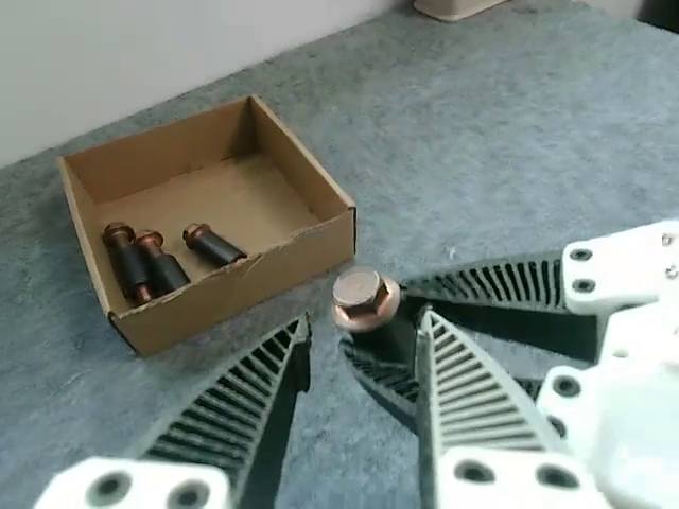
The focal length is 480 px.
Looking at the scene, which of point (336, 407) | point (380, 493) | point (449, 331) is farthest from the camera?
point (336, 407)

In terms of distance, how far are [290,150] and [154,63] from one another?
0.648 feet

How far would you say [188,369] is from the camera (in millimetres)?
287

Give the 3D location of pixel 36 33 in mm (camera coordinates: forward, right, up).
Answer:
(378, -240, 176)

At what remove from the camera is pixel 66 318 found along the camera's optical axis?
0.314 metres

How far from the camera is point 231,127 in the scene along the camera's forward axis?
39.5 cm

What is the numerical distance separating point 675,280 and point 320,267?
0.738 ft

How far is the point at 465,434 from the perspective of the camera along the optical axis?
85 millimetres

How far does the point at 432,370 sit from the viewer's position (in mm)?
102

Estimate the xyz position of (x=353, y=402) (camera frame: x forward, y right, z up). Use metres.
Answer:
(0.270, 0.008, -0.083)

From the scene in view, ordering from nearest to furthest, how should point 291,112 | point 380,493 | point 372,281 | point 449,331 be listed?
1. point 449,331
2. point 372,281
3. point 380,493
4. point 291,112

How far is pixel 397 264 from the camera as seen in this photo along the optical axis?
333 mm

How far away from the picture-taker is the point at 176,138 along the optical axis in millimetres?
376

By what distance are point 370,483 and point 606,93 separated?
434 mm

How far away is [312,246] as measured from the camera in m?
0.300

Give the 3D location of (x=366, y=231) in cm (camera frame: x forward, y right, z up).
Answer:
(35.4, 2.0, 1.7)

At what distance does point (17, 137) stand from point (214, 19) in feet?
0.684

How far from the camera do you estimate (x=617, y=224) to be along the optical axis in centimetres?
35.2

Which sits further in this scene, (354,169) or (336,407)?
(354,169)

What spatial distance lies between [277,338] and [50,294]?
275 mm

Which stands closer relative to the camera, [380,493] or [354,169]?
[380,493]

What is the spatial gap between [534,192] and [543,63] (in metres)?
0.217

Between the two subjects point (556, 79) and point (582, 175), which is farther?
point (556, 79)
